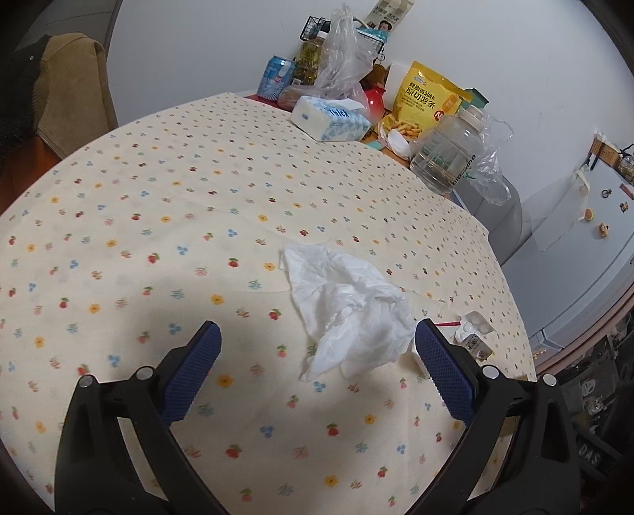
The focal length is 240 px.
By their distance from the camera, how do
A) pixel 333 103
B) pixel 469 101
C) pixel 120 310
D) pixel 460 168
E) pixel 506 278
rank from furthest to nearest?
pixel 506 278 → pixel 469 101 → pixel 460 168 → pixel 333 103 → pixel 120 310

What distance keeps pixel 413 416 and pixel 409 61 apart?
39.42 inches

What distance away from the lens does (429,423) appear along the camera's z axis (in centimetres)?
13.1

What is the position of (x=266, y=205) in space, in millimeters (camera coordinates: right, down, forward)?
(-45, -44, 216)

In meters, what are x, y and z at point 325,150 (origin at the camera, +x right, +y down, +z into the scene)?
(0.015, -0.168, 0.370)

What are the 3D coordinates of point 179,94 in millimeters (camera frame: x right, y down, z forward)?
(-639, -745, 816)

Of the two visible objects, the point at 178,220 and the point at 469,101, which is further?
the point at 469,101

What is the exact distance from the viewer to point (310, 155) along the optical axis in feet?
1.091

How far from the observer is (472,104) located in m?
0.626

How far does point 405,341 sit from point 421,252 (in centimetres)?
16.7

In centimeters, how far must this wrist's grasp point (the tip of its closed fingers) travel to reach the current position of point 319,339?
2.3

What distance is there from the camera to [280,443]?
9.6 centimetres

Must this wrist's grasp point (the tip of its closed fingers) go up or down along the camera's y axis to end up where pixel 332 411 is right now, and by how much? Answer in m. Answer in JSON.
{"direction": "down", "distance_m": 0.056}

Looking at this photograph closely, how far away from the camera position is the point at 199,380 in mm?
82

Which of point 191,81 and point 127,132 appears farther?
point 191,81

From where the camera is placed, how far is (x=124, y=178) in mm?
164

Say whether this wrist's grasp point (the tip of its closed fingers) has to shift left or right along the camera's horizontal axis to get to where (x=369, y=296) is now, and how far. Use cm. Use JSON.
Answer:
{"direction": "right", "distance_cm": 3.0}

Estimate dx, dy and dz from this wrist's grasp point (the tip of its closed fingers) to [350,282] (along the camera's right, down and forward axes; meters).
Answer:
(0.020, -0.018, 0.012)

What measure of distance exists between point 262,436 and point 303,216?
185mm

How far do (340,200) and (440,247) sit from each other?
0.161 m

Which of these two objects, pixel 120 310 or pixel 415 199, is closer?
pixel 120 310

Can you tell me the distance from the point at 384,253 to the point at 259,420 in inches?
7.59

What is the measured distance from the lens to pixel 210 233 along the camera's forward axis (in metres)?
0.168

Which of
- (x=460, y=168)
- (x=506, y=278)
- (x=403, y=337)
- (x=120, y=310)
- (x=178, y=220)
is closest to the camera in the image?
(x=120, y=310)

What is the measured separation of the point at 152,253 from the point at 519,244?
1500mm

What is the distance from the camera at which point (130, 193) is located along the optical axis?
157mm

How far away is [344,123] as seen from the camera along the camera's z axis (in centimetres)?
38.4
